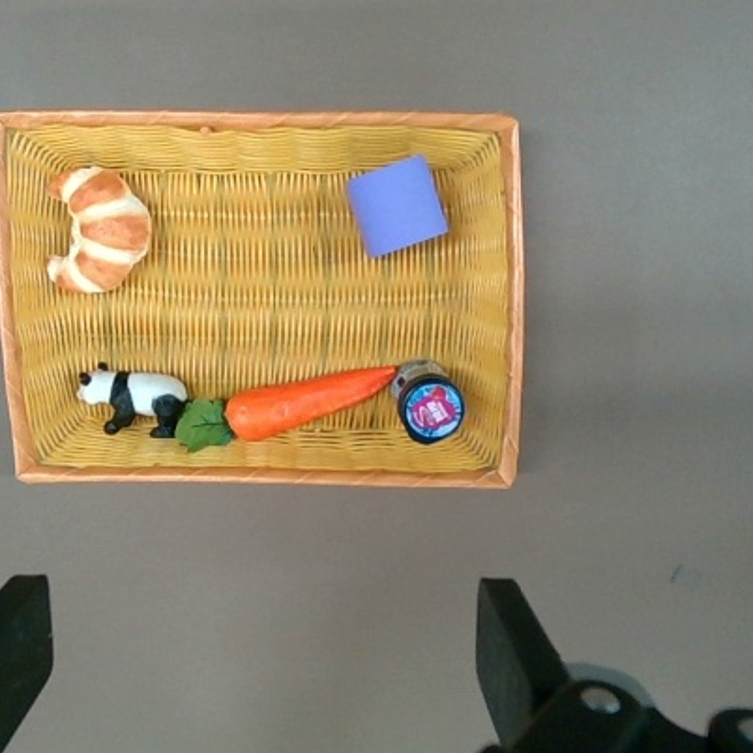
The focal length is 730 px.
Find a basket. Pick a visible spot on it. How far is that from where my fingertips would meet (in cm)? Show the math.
Where the fingertips would meet: at (263, 621), depth: about 16.4 cm
Basket: at (255, 291), depth: about 61.0 cm
Forward = object depth - fingertip depth = 61.0 - 16.4 = 44.6 cm
Right of the fingertips: about -3.5 cm
Down from the fingertips: about -10.9 cm
Total distance = sqrt(forward^2 + right^2 + down^2) = sqrt(44.6^2 + (-3.5)^2 + (-10.9)^2) = 46.0 cm
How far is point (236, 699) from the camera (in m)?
0.666
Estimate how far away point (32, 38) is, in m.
0.587
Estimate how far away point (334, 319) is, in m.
0.611
